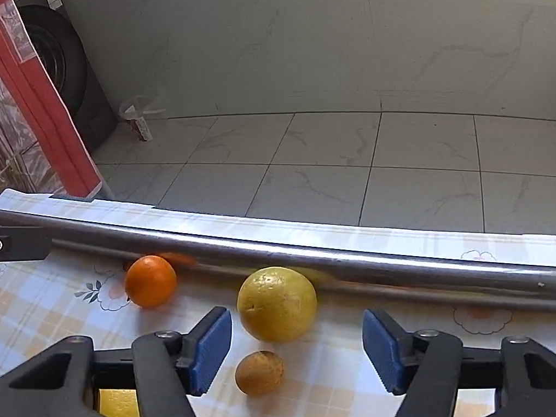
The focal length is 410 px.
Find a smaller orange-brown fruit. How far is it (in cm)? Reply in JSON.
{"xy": [259, 370], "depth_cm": 21.2}
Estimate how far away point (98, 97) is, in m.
1.48
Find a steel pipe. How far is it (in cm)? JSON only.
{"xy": [453, 282], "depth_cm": 22.5}
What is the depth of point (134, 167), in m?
1.35
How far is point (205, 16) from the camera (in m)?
1.18
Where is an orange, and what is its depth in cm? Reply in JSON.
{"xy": [149, 284], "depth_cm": 26.6}
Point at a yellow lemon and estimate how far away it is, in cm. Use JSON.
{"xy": [277, 301], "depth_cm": 22.2}
